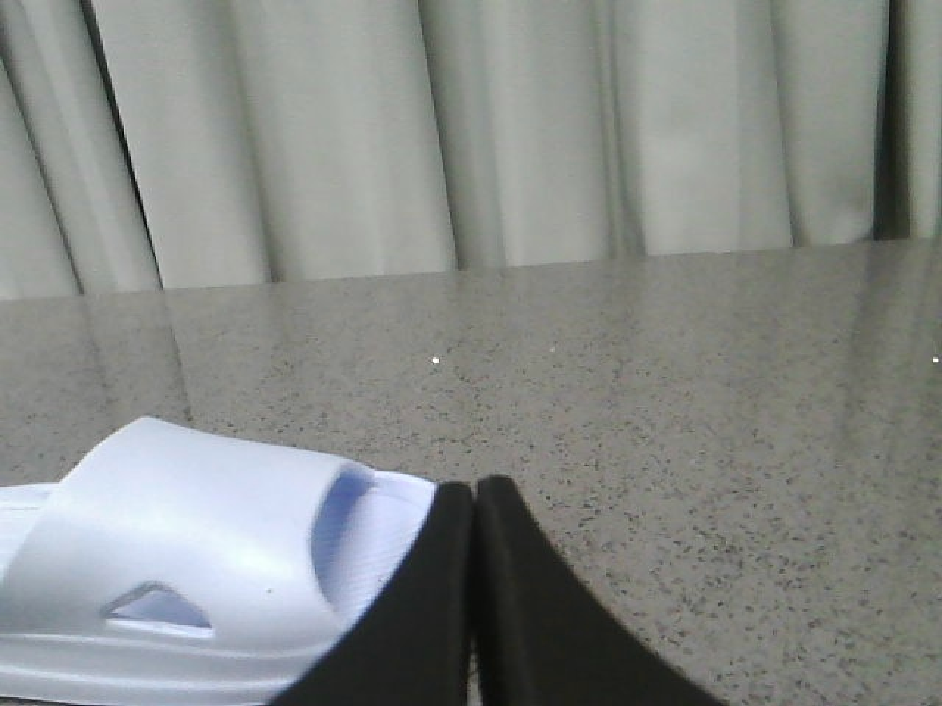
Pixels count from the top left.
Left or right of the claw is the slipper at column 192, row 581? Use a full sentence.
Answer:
To reach the slipper at column 192, row 581, the hand has to go left.
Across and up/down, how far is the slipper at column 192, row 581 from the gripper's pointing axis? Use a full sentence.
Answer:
It's 8.0 cm left and 6.6 cm down in the gripper's frame.
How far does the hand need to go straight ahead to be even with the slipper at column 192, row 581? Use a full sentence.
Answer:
The slipper at column 192, row 581 lies ahead of the gripper tips, along the gripper axis, by 7.0 cm.
